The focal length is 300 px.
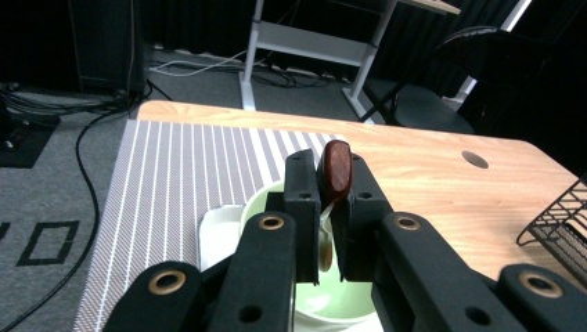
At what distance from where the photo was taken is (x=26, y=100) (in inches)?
45.19

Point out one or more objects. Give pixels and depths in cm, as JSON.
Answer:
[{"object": "spoon", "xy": [334, 172], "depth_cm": 8.3}]

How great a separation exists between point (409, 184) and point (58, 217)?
1007mm

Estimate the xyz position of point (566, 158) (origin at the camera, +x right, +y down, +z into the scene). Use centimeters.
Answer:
(124.7, -3.7, 136.1)

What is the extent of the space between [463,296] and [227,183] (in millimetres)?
299

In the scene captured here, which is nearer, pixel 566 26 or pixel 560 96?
pixel 566 26

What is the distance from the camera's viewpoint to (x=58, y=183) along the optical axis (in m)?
0.994

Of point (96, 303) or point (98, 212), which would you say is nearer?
point (96, 303)

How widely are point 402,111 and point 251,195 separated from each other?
2.869 ft

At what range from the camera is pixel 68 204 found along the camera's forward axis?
0.946 m

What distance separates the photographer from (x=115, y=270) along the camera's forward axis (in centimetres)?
22.8

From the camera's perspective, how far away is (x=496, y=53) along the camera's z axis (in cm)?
85.7

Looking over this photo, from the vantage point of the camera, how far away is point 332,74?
7.422 ft

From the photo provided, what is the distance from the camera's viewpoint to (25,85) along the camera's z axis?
4.190ft

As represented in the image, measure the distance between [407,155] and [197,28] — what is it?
1.812 metres

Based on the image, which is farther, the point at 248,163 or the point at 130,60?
the point at 130,60

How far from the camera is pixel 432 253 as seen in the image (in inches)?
2.41

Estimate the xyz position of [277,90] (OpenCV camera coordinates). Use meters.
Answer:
(-0.100, -0.473, 1.876)
